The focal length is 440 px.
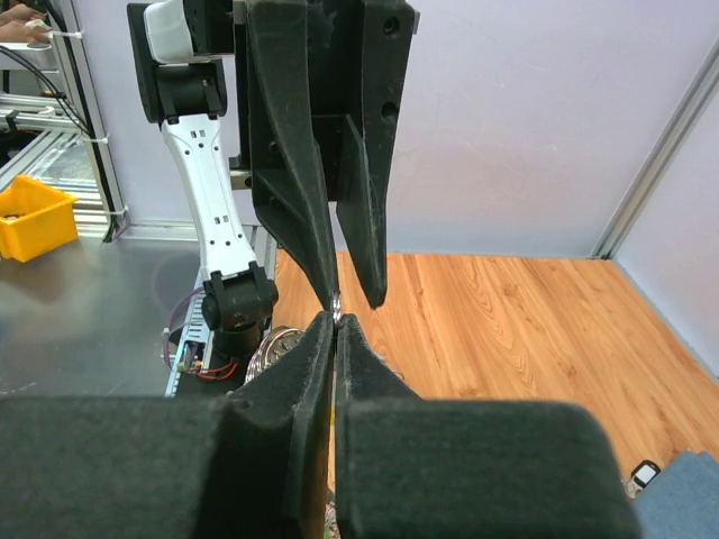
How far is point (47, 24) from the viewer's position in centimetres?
63.9

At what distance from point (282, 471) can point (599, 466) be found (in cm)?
3.5

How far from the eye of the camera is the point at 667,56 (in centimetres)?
73.2

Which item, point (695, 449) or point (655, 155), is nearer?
point (695, 449)

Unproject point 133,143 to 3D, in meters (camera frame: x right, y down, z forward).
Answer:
(-0.380, -0.210, 0.738)

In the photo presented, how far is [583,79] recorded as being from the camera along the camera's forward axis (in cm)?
74.4

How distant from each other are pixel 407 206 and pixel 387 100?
0.70 meters

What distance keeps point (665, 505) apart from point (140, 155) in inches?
35.94

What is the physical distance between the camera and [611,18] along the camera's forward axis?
68.7 centimetres

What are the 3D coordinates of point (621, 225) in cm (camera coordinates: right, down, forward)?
(56.9, -8.9, 92.8)

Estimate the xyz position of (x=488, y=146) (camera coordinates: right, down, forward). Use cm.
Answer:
(24.4, -22.3, 80.7)

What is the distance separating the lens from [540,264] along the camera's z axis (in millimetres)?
895

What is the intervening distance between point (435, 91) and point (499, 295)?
0.38m

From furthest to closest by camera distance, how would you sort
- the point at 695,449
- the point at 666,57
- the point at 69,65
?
the point at 666,57 → the point at 69,65 → the point at 695,449

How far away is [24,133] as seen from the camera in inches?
43.12

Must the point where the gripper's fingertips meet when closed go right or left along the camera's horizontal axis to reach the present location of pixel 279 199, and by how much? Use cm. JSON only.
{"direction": "left", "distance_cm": 2.8}

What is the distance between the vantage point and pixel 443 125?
77.4 cm

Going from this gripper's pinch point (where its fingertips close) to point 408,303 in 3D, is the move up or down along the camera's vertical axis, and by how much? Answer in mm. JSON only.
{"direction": "down", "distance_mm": 44}

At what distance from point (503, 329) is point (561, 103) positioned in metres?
0.41

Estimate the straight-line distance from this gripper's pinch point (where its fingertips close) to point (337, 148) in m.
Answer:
0.09

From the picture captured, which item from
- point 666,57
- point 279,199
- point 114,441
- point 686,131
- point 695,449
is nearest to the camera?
point 114,441

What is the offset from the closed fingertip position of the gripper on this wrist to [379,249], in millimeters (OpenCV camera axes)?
(16, -26, 30)

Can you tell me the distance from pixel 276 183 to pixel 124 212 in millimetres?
729

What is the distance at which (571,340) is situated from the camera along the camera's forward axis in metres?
0.73

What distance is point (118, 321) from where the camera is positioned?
0.65 metres

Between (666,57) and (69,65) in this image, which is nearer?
(69,65)

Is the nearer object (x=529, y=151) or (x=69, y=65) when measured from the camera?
(x=69, y=65)
